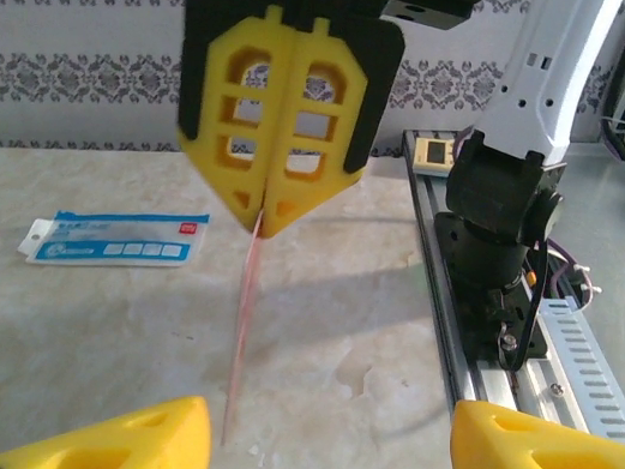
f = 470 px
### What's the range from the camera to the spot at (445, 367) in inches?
15.2 inches

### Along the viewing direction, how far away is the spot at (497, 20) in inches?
24.1 inches

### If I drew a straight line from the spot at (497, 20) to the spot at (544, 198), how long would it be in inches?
14.2 inches

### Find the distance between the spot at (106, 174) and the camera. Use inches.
24.6 inches

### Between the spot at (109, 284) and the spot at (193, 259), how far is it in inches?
3.3 inches

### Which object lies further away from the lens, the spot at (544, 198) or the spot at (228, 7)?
the spot at (544, 198)

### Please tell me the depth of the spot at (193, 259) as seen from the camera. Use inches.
19.3 inches

